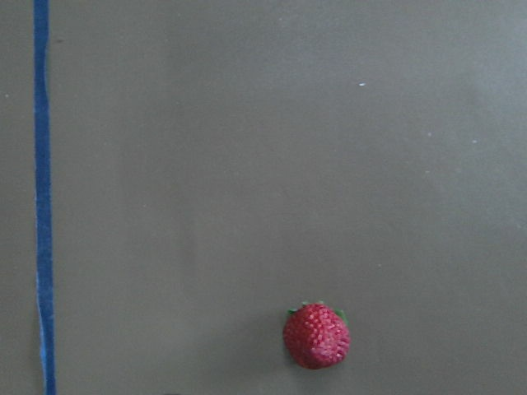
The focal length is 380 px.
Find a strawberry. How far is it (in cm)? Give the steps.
Pixel: (317, 339)
Edge pixels: (309, 304), (323, 367)
Apparent span = √((323 − 309)² + (367 − 304)²) = 65 px
Real span ≈ 2.9 cm
Depth = focal length × real span / apparent span = 380 × 2.9 / 65 = 17.0 cm
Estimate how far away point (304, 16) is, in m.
0.215
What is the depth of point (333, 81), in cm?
21.1
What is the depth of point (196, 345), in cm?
20.9
